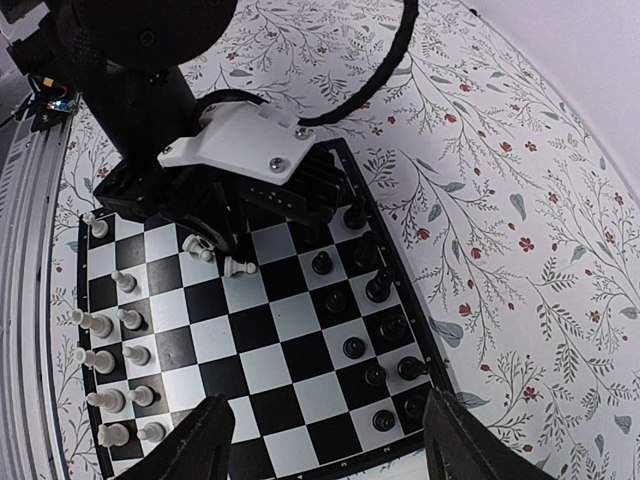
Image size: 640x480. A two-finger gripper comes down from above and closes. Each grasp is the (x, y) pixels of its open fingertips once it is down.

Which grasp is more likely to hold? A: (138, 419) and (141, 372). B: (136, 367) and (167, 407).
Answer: A

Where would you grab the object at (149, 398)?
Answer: [[129, 375], [158, 415]]

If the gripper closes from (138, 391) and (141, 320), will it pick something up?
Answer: No

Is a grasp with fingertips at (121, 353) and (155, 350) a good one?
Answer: Yes

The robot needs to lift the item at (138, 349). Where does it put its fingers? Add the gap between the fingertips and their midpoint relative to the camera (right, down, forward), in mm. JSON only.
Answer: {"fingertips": [[123, 357], [153, 350]], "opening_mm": 27, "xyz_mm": [-140, 89, 226]}

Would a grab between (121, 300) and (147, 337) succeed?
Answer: Yes

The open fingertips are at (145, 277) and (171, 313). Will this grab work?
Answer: No

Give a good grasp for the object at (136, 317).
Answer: [[126, 306], [139, 333]]

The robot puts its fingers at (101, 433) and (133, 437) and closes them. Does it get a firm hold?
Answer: Yes

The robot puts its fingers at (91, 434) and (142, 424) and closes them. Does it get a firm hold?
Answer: Yes

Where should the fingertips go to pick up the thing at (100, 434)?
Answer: [[105, 458], [129, 411]]

